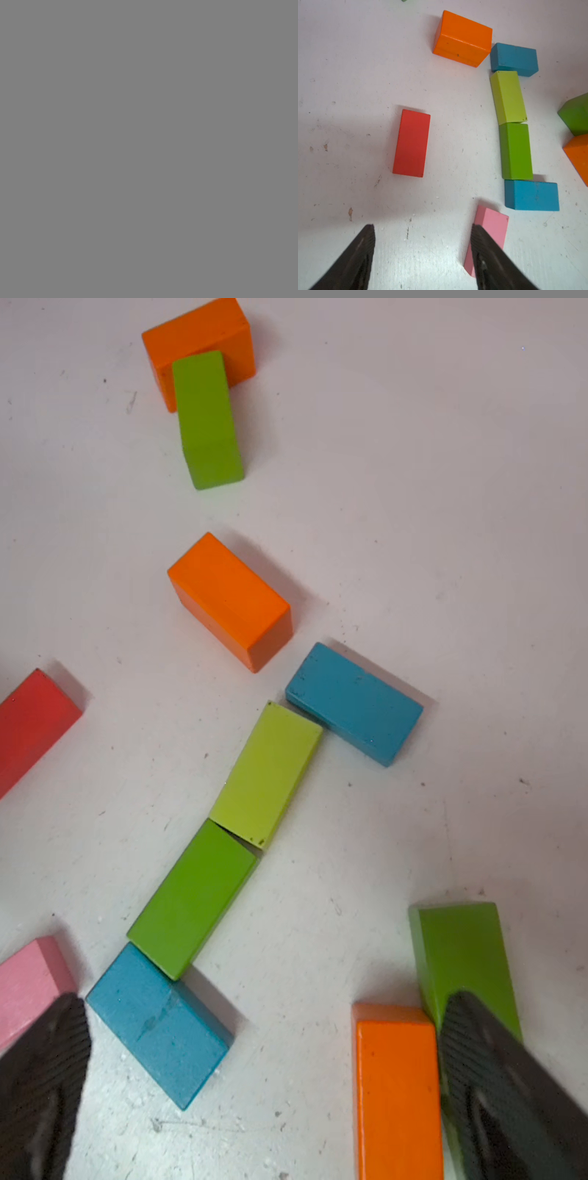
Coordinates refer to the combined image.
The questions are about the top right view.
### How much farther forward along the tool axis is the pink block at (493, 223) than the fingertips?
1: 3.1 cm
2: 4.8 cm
2

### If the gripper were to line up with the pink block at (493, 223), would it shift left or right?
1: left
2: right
2

